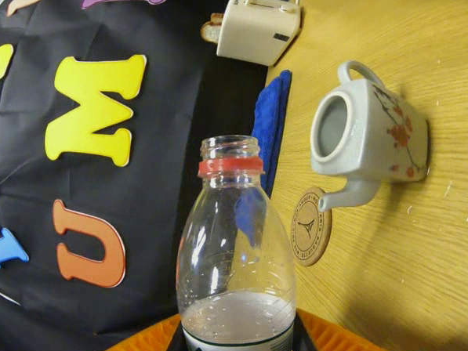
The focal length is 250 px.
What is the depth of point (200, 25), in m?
0.472
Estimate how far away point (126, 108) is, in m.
0.541
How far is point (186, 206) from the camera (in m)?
0.630
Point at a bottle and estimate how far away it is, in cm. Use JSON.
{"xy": [234, 255], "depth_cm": 9.2}
